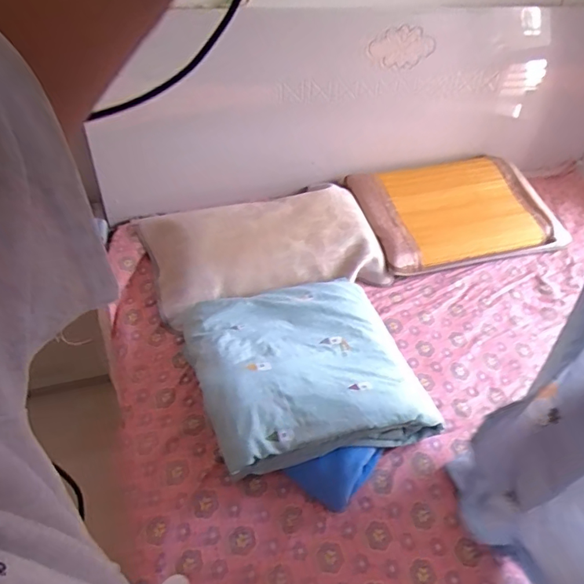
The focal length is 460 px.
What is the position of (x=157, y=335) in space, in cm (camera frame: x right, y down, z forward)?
(-33.9, 11.1, 117.4)

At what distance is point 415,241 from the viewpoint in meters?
1.367

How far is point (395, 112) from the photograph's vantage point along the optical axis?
147.2 centimetres

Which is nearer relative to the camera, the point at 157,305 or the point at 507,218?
the point at 157,305

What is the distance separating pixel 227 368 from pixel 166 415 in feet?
0.716

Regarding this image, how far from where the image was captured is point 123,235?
4.398ft

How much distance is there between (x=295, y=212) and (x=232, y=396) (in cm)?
60.4

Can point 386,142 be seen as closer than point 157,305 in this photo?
No

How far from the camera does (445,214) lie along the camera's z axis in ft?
4.721

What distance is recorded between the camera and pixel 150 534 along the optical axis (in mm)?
879

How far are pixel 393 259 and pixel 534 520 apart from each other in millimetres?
716

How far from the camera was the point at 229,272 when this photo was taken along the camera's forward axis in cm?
122.3

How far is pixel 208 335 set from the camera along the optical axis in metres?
1.061

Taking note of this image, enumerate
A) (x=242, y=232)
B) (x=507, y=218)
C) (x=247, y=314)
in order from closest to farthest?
(x=247, y=314) < (x=242, y=232) < (x=507, y=218)

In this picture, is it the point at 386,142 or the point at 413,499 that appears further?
the point at 386,142

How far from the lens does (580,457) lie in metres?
0.900

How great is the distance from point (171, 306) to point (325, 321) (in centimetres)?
40.4

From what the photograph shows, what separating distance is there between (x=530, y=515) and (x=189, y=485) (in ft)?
2.222

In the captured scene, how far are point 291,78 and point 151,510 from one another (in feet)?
3.507

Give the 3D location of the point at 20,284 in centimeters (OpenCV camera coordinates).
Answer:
(-12.1, -0.3, 20.7)

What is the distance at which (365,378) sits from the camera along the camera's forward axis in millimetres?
1016

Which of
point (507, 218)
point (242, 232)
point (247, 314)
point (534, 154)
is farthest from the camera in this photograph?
point (534, 154)

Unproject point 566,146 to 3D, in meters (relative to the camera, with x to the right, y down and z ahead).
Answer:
(1.055, -0.558, 1.786)
